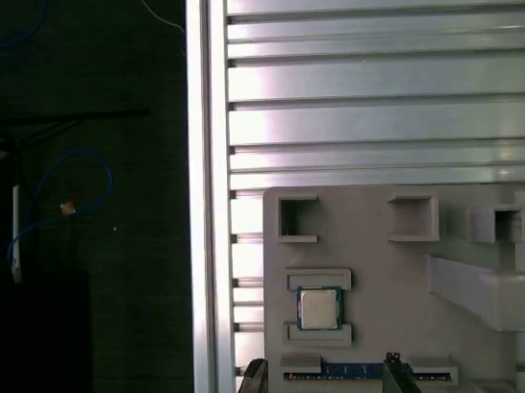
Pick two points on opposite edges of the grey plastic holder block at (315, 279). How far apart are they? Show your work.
Physical span ≈ 5.5 cm
Edges: (286, 279), (351, 279)
Span in the image = 351 - 286 = 65 px
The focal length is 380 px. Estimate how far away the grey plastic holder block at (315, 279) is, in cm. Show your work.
Distance from the camera = focal length × physical span / span in the image = 380 × 5.5 / 65 = 32.2 cm
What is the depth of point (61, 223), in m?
1.219
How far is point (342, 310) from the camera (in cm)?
33.1
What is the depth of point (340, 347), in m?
0.331
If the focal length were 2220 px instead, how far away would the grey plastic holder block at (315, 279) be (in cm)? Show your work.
Distance from the camera = focal length × physical span / span in the image = 2220 × 5.5 / 65 = 187.8 cm
